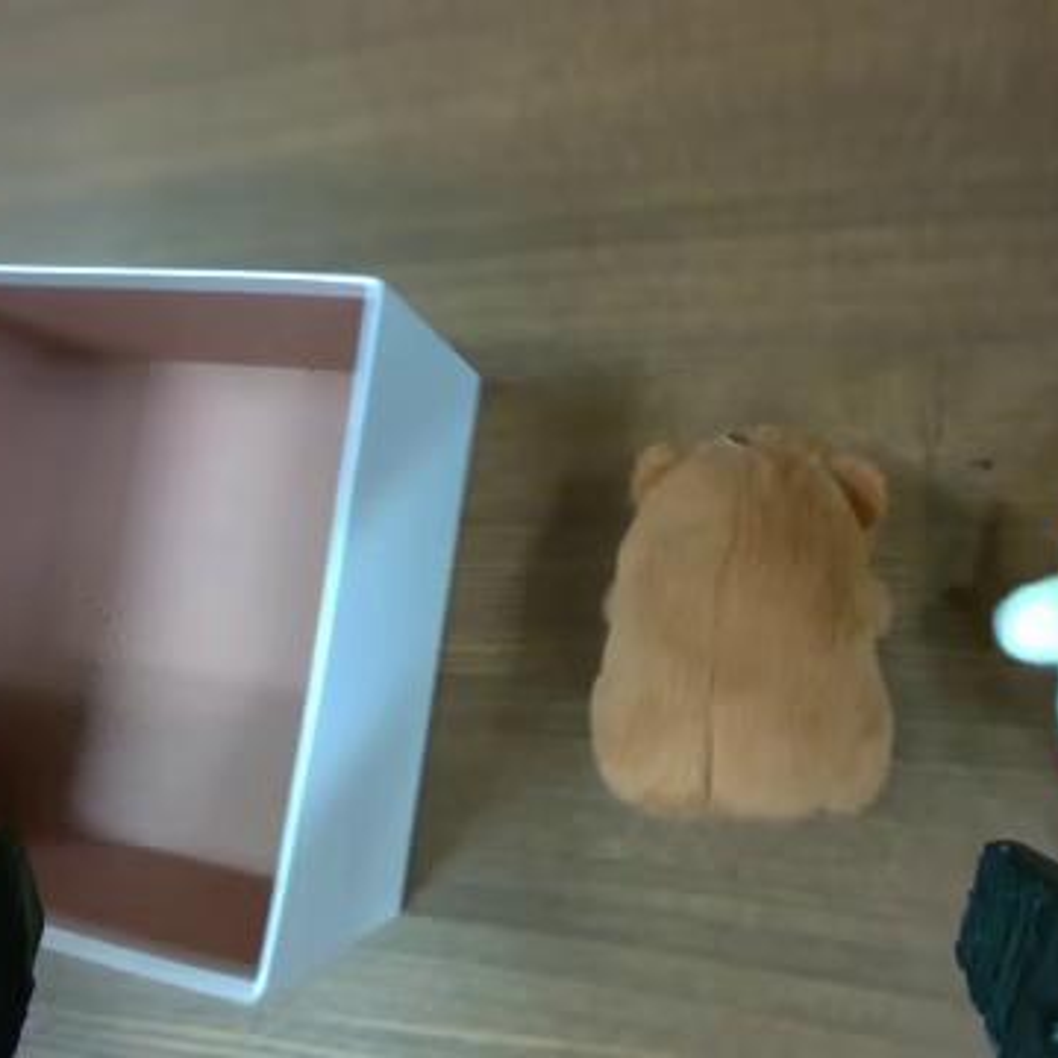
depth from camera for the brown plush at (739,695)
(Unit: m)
0.225 m

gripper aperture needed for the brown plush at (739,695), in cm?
7.3 cm

